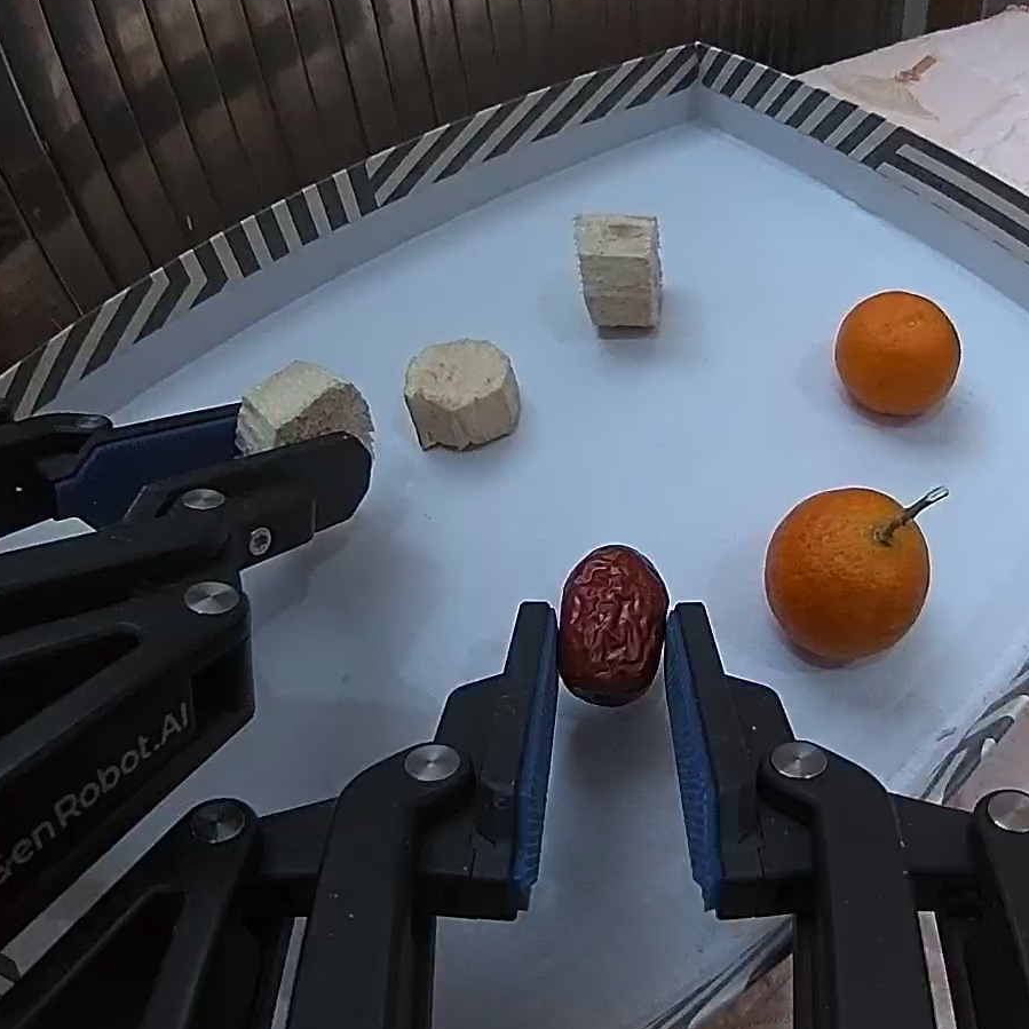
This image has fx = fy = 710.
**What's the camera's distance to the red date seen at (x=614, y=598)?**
approximately 11.7 cm

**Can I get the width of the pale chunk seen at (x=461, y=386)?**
approximately 2.6 cm

